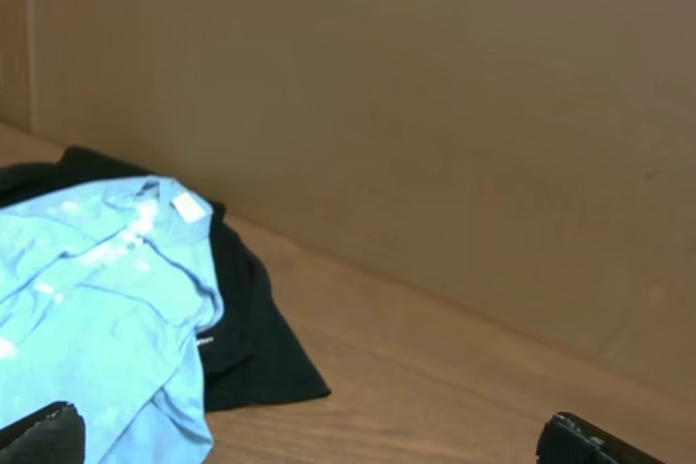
1. Depth of the cloth @ (259,369) from the viewer (centimetres)? Roughly is fine. Say it as you would aloud.
Forty-two centimetres
2. Which way to the cloth @ (259,369) from the tool tip, left or right?
Left
